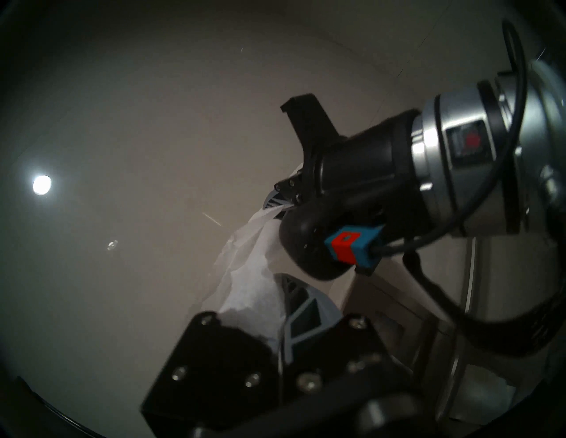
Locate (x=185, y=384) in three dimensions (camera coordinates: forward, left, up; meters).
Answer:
(0.053, 0.027, -0.046)

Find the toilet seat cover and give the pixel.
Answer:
[245,274]

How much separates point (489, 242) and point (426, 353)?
46.9cm

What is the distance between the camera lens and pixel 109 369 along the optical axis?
237 mm

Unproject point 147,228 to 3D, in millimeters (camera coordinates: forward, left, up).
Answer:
(332, 220, -14)

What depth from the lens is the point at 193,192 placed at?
37.8 cm

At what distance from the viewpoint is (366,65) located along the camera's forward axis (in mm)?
780

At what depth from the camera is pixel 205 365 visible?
6.0 centimetres

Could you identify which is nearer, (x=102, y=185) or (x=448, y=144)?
(x=448, y=144)

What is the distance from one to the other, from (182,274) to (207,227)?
8.6 centimetres

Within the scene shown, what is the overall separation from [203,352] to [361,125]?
0.67 m

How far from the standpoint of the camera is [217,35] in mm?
599

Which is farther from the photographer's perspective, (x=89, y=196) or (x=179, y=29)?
(x=179, y=29)

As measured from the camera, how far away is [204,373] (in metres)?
0.06

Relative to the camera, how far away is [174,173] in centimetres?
38.2

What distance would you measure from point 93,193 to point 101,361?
0.884 ft

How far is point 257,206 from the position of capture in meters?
0.40

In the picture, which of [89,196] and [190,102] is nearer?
[89,196]
